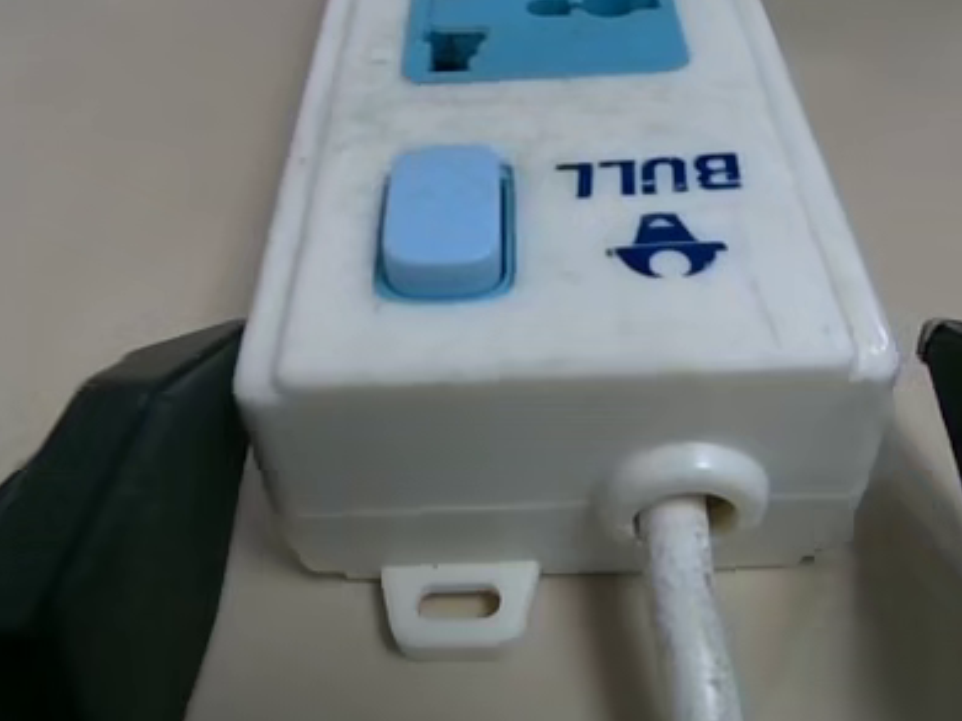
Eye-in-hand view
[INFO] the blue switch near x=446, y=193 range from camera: 9 cm
